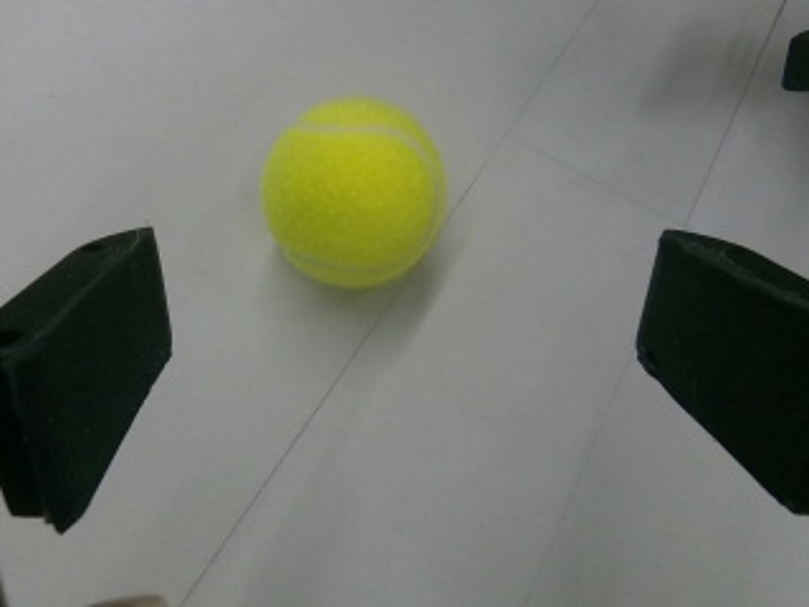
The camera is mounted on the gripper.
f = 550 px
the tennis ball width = 6 cm
